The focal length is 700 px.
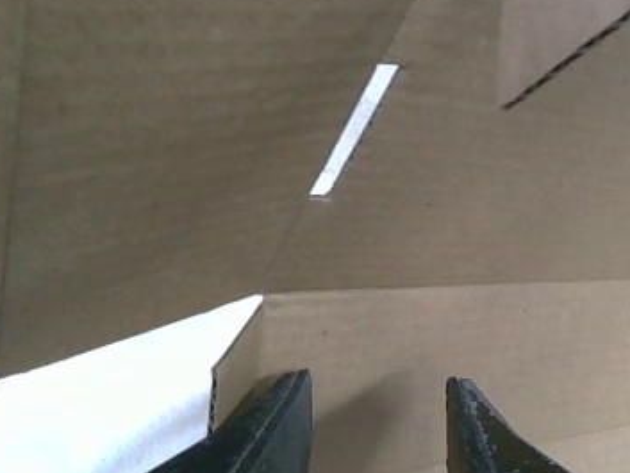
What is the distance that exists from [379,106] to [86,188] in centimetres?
4.5

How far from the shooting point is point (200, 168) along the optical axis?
0.109 metres

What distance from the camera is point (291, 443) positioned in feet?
0.397

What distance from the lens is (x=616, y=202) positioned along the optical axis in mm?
161

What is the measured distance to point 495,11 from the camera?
0.329 ft

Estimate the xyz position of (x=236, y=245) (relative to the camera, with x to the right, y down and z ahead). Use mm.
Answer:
(-14, 2, 131)

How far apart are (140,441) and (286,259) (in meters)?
0.094

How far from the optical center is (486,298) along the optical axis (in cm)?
17.9

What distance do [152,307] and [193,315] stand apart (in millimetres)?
13

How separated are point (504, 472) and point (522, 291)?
102 mm

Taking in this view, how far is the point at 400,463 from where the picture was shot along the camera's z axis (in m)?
0.182

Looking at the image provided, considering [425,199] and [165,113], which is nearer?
[165,113]

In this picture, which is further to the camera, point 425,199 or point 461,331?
point 461,331

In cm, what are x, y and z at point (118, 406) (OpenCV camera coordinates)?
(-5.6, 4.9, 20.7)

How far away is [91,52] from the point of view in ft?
0.276

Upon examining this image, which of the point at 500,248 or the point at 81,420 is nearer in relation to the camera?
the point at 500,248

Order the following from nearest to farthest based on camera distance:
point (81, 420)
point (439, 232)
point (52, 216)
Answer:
point (52, 216), point (439, 232), point (81, 420)

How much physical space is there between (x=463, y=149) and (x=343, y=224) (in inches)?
1.08

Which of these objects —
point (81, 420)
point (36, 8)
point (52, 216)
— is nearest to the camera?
point (36, 8)

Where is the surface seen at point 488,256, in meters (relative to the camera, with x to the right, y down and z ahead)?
(0.042, 0.005, 0.165)

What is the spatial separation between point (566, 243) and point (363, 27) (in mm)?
100

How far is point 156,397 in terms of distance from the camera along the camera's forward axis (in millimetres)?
209

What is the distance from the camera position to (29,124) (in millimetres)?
88
